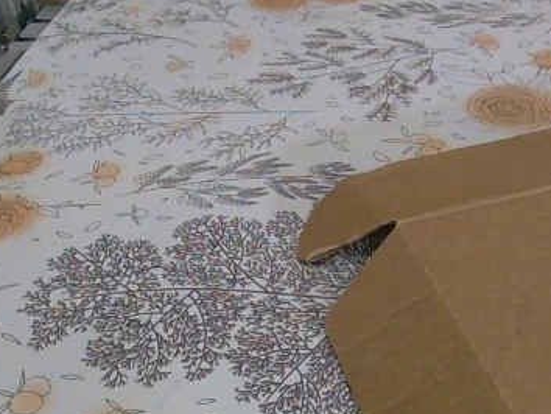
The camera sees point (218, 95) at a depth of 32.4cm.
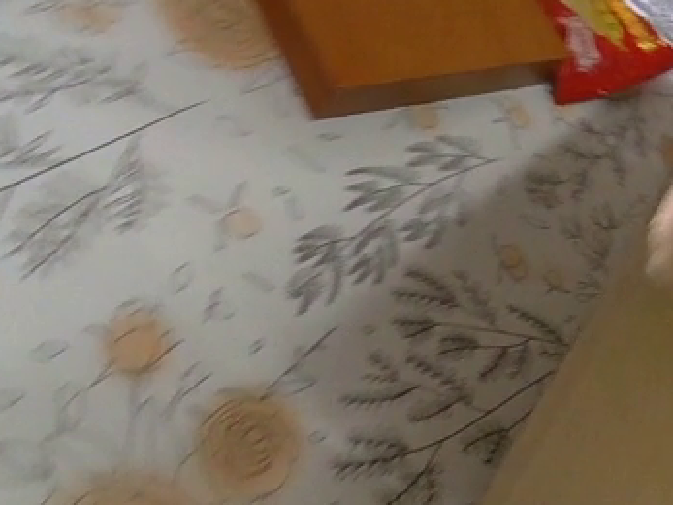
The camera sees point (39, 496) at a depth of 17.1cm.
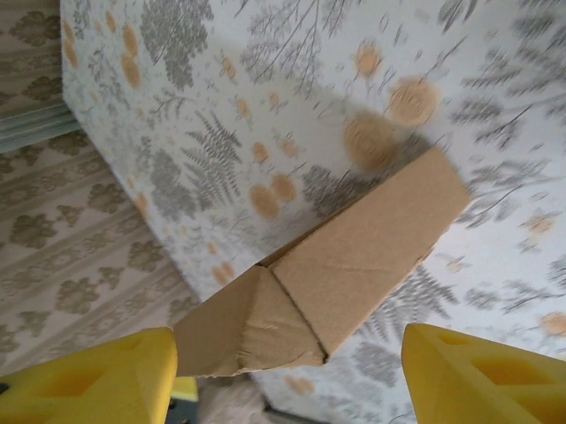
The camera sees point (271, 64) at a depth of 26.4cm.
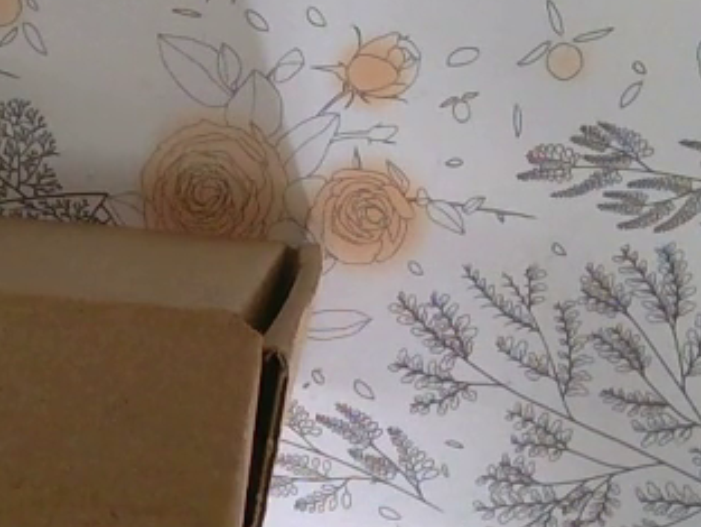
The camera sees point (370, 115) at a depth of 23.7cm.
